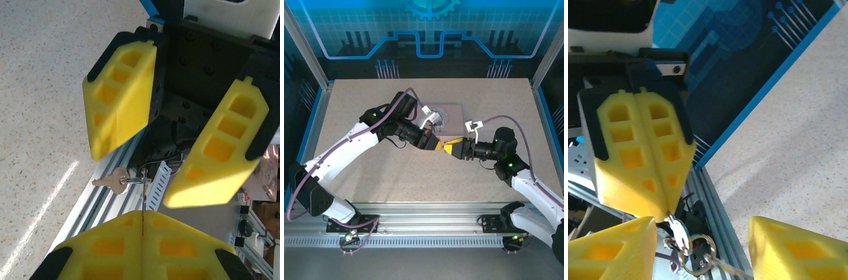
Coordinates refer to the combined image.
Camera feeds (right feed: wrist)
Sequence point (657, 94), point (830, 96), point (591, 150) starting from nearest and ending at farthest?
point (591, 150)
point (657, 94)
point (830, 96)

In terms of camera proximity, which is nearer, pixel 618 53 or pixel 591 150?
pixel 591 150

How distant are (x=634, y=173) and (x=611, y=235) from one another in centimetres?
3.1

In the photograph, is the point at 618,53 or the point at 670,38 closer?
the point at 618,53

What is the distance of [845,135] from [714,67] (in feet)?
1.50

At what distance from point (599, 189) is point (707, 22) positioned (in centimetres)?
69.6

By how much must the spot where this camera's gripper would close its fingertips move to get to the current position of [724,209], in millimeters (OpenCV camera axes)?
(39, 126, 437)

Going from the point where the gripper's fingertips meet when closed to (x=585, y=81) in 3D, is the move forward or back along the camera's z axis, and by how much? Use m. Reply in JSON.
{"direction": "forward", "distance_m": 0.024}

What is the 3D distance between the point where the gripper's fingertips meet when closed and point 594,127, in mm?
63

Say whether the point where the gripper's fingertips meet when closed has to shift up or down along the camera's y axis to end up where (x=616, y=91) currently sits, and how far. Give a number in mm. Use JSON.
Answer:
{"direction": "up", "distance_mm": 59}

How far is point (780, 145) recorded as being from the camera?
516 mm

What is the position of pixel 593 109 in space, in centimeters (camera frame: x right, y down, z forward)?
(-5.2, -1.4, 10.2)

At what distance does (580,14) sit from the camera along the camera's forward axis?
0.10 meters

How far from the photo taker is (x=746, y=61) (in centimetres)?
75.0

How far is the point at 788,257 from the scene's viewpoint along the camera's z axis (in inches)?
2.42

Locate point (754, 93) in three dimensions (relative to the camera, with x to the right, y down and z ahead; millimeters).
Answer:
(158, -159, 792)

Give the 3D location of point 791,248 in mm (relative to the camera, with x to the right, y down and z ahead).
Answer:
(26, 34, 72)

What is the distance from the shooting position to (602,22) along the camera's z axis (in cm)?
10.3

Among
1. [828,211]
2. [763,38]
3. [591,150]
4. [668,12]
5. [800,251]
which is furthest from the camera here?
[763,38]

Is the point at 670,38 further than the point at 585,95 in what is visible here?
Yes

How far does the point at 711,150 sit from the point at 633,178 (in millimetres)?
709

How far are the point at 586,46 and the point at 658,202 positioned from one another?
0.09 metres

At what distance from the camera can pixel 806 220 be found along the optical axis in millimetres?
357

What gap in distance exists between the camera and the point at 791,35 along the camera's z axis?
2.471ft

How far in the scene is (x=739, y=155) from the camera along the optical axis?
619 mm

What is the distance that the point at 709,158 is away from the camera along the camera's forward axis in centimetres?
78.2

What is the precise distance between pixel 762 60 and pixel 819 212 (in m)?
0.55
